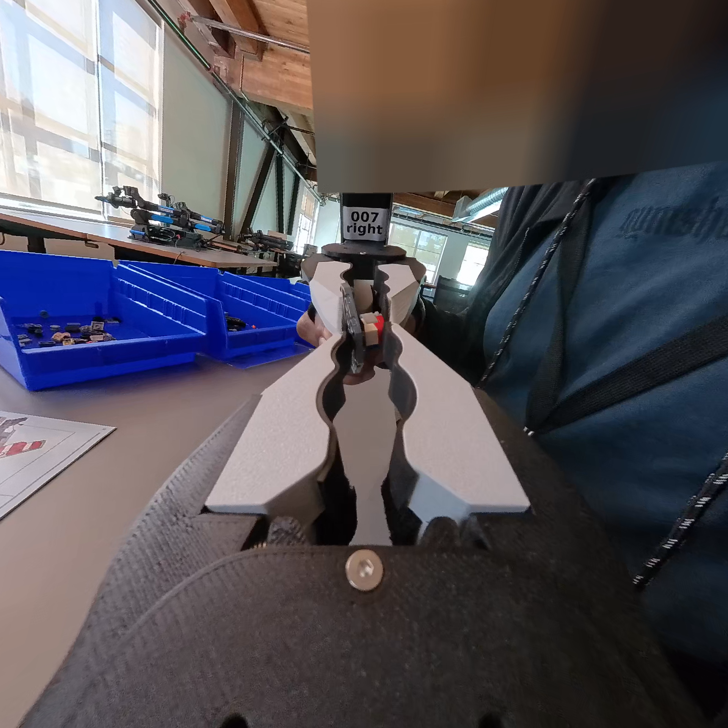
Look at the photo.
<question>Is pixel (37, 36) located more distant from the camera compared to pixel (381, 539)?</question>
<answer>yes</answer>
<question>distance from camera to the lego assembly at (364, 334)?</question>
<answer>The z-distance from the camera to the lego assembly at (364, 334) is 0.147 meters.</answer>
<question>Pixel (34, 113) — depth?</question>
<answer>The distance from the camera to pixel (34, 113) is 2.424 meters.</answer>
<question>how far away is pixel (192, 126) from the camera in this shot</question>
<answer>The camera is separated from pixel (192, 126) by 4.170 meters.</answer>
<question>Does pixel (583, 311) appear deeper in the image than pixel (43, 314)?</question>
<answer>no</answer>
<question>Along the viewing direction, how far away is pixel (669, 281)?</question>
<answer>The depth of pixel (669, 281) is 0.157 meters.</answer>
